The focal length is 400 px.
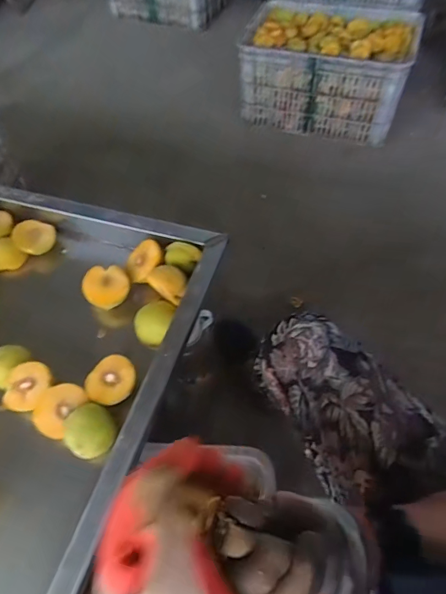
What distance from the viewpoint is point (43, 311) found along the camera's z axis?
0.66 m

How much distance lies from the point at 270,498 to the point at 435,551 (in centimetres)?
14.7

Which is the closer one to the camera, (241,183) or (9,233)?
(9,233)

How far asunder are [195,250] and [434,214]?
118.2 centimetres

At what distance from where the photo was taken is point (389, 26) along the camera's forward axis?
3.898ft

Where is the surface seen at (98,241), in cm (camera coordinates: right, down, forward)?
(-20.6, -9.2, 65.5)

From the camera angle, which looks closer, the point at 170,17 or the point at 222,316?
the point at 222,316

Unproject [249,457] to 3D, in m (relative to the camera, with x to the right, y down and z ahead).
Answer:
(0.038, 0.231, 0.574)

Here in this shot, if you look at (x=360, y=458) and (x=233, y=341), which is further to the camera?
(x=233, y=341)

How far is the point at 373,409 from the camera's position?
0.41 m

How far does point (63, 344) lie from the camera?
678mm

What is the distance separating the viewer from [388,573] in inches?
12.63

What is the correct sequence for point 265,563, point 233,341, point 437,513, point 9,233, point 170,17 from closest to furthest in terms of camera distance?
1. point 265,563
2. point 437,513
3. point 9,233
4. point 233,341
5. point 170,17

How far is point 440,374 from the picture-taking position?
93.1cm

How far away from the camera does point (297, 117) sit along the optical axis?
1.35 metres

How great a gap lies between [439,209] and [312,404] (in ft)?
4.14

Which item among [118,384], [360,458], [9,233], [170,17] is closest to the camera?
[360,458]

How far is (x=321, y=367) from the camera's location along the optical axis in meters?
0.43

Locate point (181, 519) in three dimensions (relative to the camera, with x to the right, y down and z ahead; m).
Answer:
(-0.027, 0.147, 0.261)

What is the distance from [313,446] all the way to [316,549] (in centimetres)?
16.0

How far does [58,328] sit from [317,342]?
1.484 feet

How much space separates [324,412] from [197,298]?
0.20 m

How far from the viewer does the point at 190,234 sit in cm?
57.9
